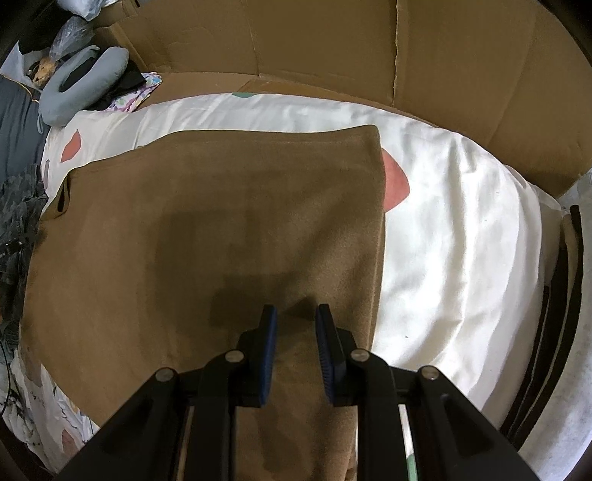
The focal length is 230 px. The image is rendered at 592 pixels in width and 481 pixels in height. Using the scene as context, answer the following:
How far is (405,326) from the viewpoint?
133 mm

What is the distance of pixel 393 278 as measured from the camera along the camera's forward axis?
0.146 meters

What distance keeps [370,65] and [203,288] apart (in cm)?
26.8

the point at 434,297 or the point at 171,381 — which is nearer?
the point at 171,381

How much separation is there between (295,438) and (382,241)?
0.454 feet

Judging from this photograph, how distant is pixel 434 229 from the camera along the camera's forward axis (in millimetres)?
150

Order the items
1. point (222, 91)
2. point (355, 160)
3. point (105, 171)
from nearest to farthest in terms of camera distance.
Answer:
point (355, 160) → point (105, 171) → point (222, 91)

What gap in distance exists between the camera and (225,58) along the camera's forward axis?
0.284 m

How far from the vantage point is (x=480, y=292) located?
0.126 meters

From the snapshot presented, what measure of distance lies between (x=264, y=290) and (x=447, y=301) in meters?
0.123

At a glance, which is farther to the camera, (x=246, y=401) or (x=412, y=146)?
(x=412, y=146)

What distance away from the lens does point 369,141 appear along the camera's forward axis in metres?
0.170

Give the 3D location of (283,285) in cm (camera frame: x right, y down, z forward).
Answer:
(-0.7, 2.7, 14.0)

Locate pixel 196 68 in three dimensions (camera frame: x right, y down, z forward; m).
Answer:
(-0.191, -0.332, 0.330)

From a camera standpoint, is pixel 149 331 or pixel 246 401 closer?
pixel 246 401

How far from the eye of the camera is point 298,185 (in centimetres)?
16.4

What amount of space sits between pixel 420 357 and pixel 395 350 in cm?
1.9

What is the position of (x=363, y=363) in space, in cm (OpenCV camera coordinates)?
(2.3, 4.2, 7.1)

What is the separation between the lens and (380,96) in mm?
223

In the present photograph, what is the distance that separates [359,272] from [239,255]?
0.078m

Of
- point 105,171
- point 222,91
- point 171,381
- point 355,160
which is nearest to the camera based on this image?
point 171,381

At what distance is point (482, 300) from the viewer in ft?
0.406

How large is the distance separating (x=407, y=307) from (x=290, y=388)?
9.0 cm
